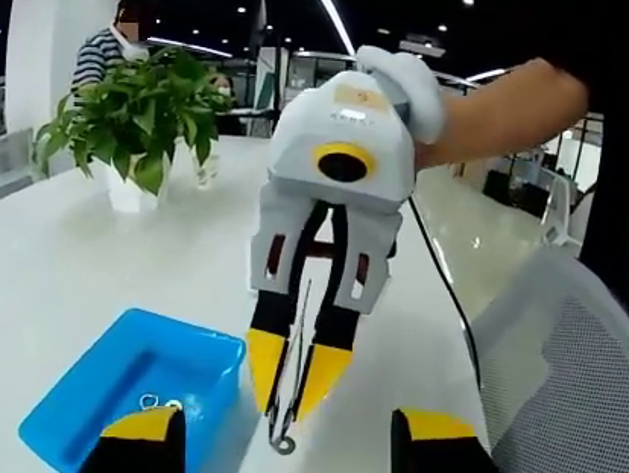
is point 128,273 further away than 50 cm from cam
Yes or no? no
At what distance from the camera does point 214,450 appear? 20 cm
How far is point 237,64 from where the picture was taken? 533 cm
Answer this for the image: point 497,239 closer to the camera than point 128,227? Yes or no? no
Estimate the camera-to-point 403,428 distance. 9 cm
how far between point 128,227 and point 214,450 47 cm
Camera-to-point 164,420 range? 8 cm
